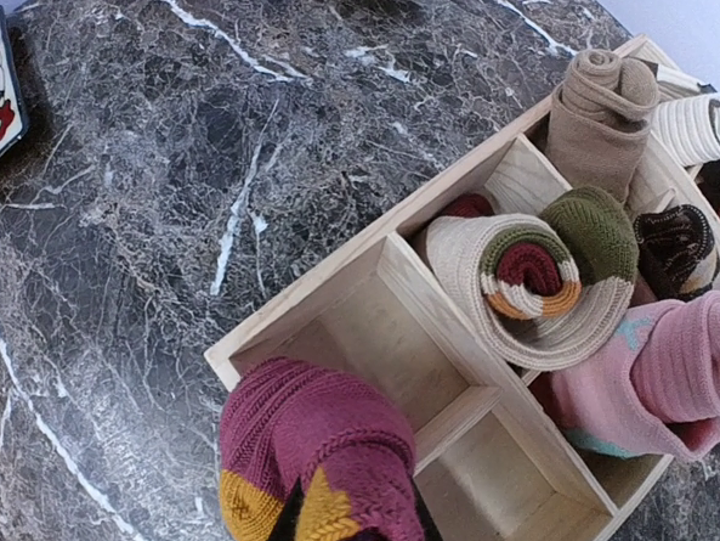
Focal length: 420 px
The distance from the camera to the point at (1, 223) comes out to 19.5 centimetres.
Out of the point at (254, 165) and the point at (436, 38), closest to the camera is the point at (254, 165).
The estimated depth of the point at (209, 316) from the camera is 19.0 centimetres.
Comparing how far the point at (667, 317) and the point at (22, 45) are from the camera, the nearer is the point at (667, 317).
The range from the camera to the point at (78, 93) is 22.2 centimetres.
